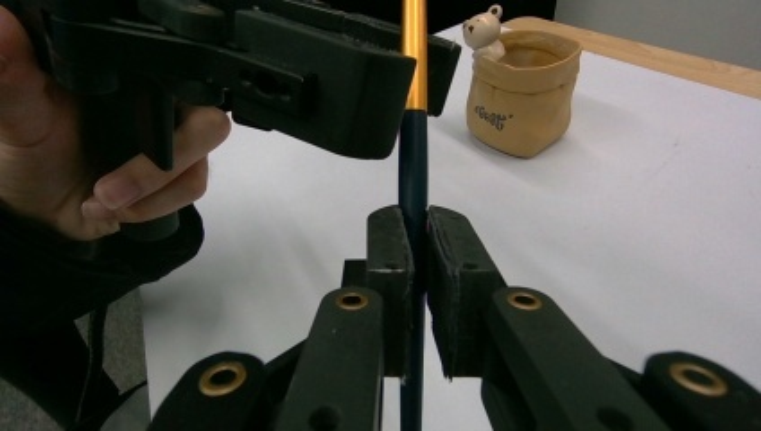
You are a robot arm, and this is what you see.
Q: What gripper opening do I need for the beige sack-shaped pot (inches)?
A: 2.9
